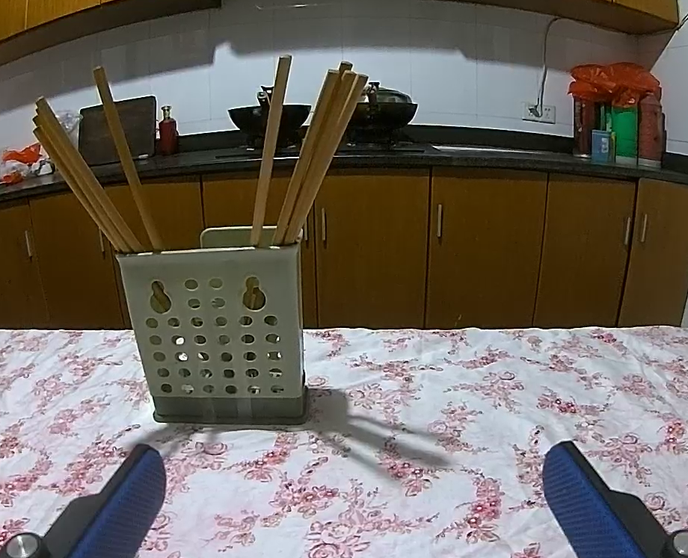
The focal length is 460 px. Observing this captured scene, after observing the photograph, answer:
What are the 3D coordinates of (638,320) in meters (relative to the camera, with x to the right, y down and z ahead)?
(1.215, 0.145, 1.617)

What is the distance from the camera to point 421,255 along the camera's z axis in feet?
5.130

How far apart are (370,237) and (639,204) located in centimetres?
104.3

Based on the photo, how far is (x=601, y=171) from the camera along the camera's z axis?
1453 mm

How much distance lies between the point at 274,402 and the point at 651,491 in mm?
297

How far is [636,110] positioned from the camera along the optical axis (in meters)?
1.653

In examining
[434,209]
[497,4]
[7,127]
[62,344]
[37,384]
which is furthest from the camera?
[7,127]

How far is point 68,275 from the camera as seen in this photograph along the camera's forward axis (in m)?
1.590

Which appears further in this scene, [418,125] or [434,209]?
[418,125]

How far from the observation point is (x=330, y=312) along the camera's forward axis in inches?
64.43

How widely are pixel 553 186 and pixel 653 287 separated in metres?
0.645

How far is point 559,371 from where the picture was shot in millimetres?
423

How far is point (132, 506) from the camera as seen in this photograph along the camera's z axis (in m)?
0.086

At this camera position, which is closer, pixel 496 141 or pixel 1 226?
pixel 1 226

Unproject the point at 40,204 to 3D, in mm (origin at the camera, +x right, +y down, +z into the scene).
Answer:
(-1185, -320, 1504)

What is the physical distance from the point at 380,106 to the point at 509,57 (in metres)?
0.804

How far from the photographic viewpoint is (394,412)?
367 millimetres

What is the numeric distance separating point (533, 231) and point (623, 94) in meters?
0.873

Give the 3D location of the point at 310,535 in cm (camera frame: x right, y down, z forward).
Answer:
(-2.1, 15.1, 24.1)

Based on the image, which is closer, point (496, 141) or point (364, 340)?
point (364, 340)

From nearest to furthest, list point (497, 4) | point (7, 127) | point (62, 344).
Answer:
point (62, 344) < point (497, 4) < point (7, 127)

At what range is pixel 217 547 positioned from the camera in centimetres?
22.9

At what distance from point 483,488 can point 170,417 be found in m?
0.252
